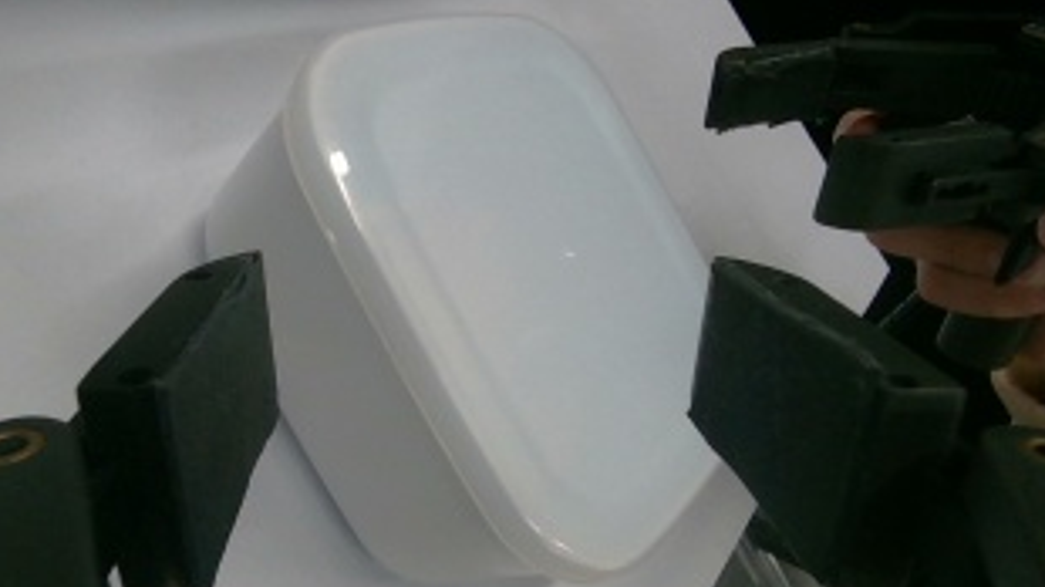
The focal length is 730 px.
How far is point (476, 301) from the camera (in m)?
0.143
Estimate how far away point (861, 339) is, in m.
0.081
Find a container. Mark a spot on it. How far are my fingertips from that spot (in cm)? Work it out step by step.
Where the fingertips would meet: at (470, 295), depth ≈ 10.8 cm
Container: at (483, 291), depth ≈ 14.5 cm
Forward = object depth - fingertip depth = 14.5 - 10.8 = 3.7 cm
Right of the fingertips ≈ 0.4 cm
Down from the fingertips ≈ -0.2 cm
Total distance = √(forward² + right² + down²) = √(3.7² + 0.4² + (-0.2)²) = 3.7 cm
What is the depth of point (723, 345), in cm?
10.3
